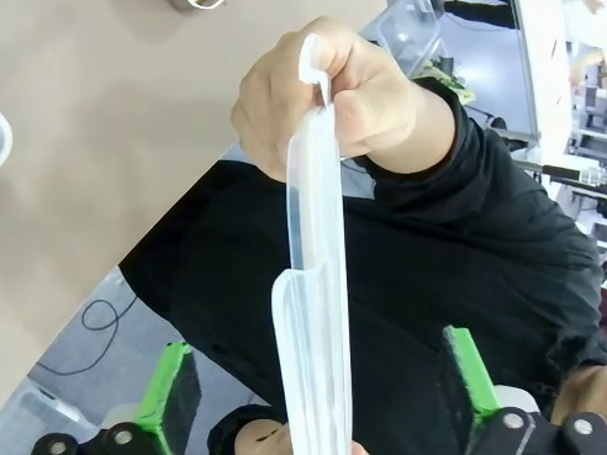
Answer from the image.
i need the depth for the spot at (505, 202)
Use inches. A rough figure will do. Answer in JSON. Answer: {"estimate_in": 18}
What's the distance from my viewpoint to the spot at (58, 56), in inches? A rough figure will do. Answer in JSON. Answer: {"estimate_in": 18}
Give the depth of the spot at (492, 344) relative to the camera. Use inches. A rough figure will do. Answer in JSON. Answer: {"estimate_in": 17}
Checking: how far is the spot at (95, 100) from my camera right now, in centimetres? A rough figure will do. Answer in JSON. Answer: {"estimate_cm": 51}
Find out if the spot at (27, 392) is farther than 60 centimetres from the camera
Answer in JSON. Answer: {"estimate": true}
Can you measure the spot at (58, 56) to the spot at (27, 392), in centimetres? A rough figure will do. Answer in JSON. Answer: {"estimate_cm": 124}
